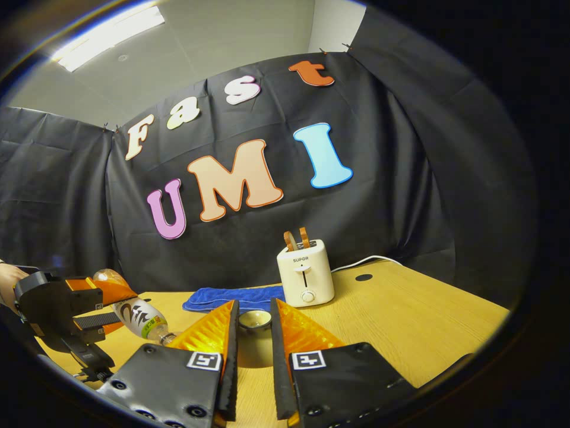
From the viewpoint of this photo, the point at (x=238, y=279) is 76 centimetres away.
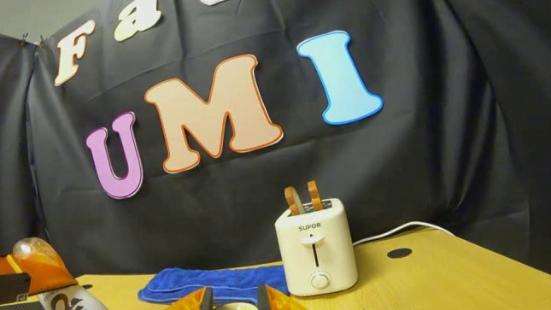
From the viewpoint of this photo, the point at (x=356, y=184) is 68 centimetres away.
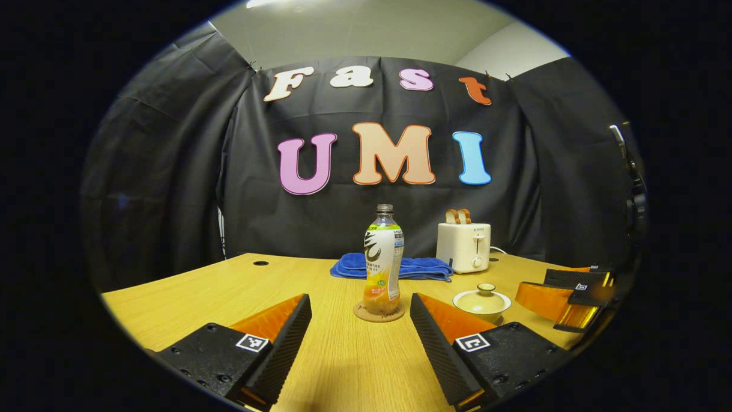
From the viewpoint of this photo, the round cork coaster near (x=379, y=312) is 26 centimetres away.
